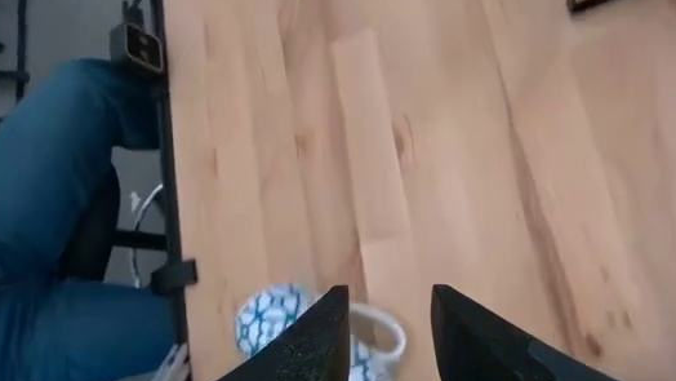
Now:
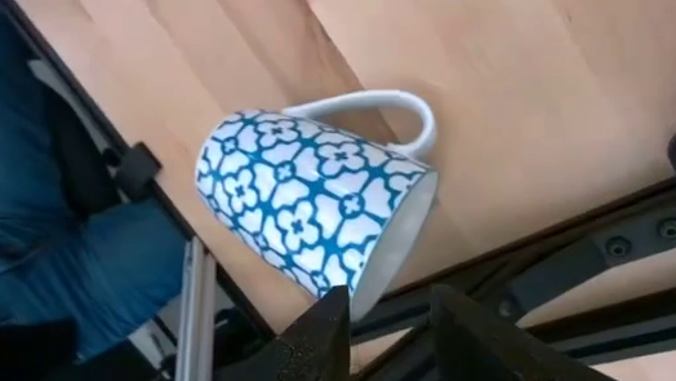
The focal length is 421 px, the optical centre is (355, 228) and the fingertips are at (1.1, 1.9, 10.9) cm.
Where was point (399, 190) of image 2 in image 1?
[369, 380]
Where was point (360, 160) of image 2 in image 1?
[355, 349]
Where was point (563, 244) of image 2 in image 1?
out of view
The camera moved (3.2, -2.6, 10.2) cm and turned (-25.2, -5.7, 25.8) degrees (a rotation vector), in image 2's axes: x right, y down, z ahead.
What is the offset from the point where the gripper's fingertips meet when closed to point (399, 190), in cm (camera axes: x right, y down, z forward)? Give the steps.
Match in image 1: (369, 380)
Lens distortion: small
Without the rotation = (369, 380) rotated by (25.2, 5.7, -25.8) degrees = (431, 166)
Shift in x = 431 − 399 = 32 px
Pixels from centre = 431 − 355 = 76 px
Depth = (focal length × move right − pixels from centre × move ahead) / shift = (421 × 3.2 − 76 × 10.2) / 32 = (1347.2 − 775.2) / 32 = 572 / 32 = 17.9 cm
Right of the camera = (x − centre x) × depth / focal length = (399 − 355) × 17.9 / 421 = 1.9 cm
Down from the camera = (y − centre y) × depth / focal length = (190 − 228) × 17.9 / 421 = -1.6 cm
Offset = (right, down, depth) − fingertips = (1.9, -1.6, 17.9) − (1.1, 1.9, 10.9) = (0.8, -3.5, 7.0) cm
Would the fingertips close on that exact spot? no
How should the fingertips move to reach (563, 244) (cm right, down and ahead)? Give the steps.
Match in image 1: out of view, so can't triangulate
Depth ≈ 19.8 cm
Right of the camera = (x − centre x) × depth / focal length = (563 − 355) × 19.8 / 421 = 9.8 cm
Down from the camera = (y − centre y) × depth / focal length = (244 − 228) × 19.8 / 421 = 0.8 cm
Offset = (right, down, depth) − fingertips = (9.8, 0.8, 19.8) − (1.1, 1.9, 10.9) = (8.7, -1.1, 8.9) cm
Would the fingertips close on that exact spot? no
